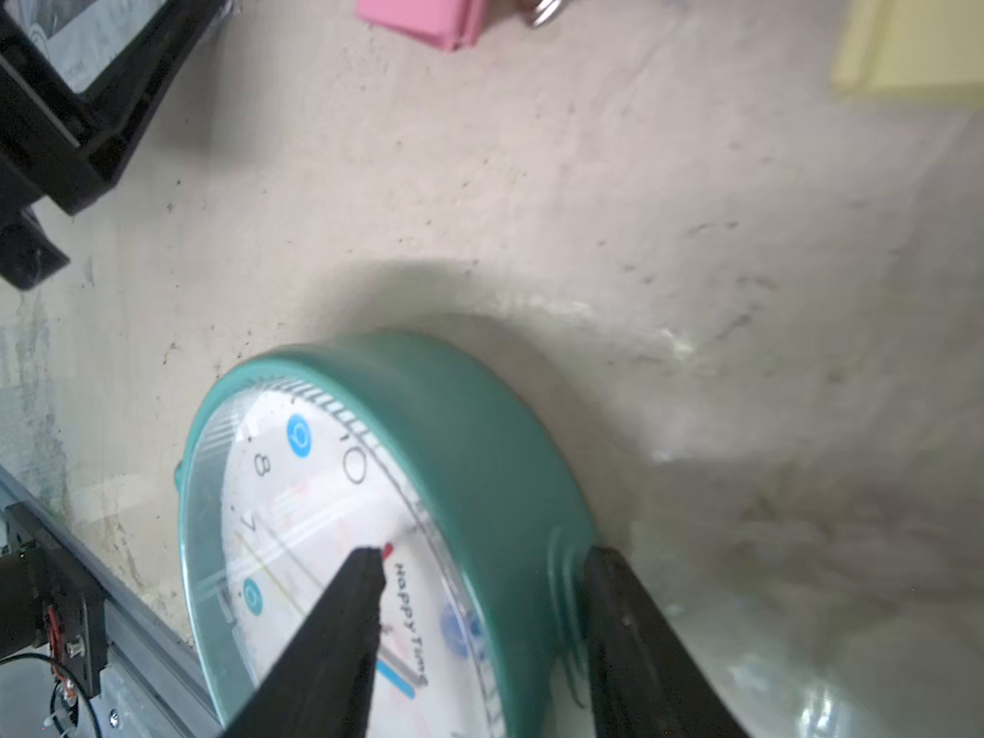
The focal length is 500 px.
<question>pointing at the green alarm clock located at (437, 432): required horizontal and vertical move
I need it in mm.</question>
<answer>10 left; 21 up</answer>
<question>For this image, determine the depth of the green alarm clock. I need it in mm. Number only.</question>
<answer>99</answer>
